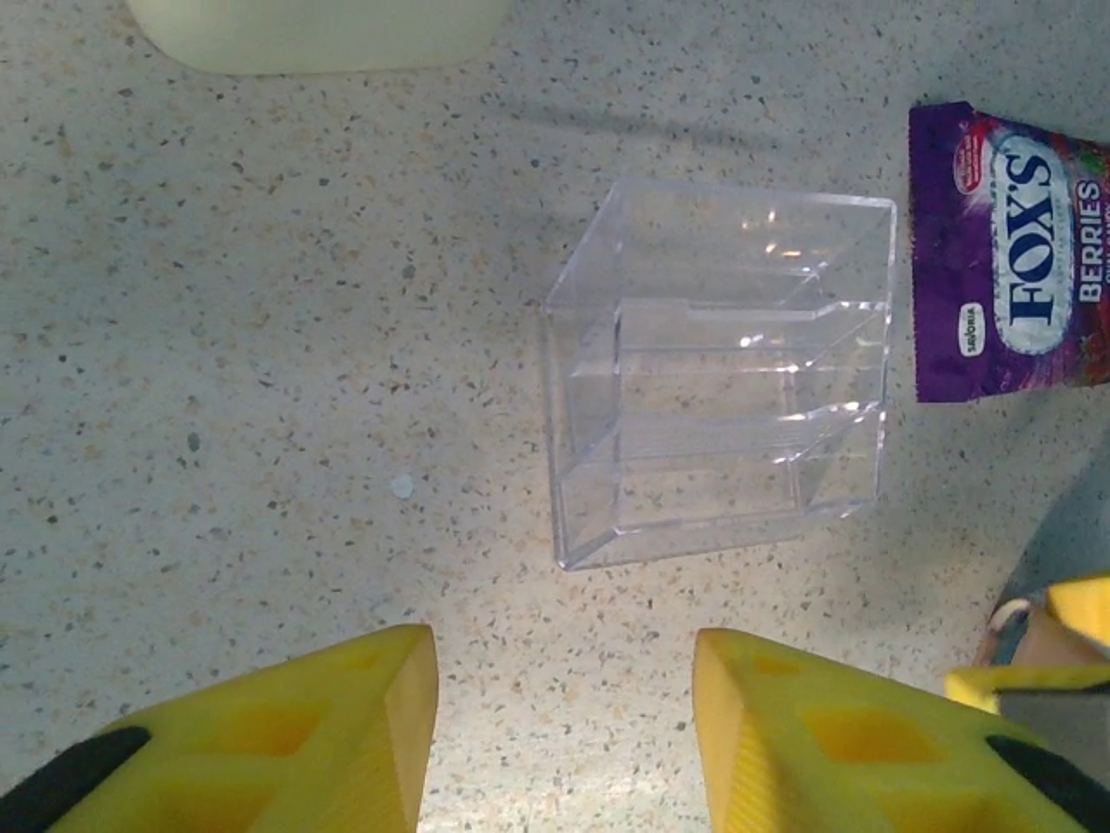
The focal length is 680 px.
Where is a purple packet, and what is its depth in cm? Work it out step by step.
Position in the image: (1008, 195)
Endpoints: (1009, 122), (1014, 390)
Span in pixels = √((1014 − 1009)² + (390 − 122)²) = 268 px
Physical span ≈ 11.9 cm
Distance = focal length × physical span ÷ span in pixels = 680 × 11.9 ÷ 268 = 30.2 cm
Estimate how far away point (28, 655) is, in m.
0.18
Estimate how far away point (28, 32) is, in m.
0.19
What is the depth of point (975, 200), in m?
0.30
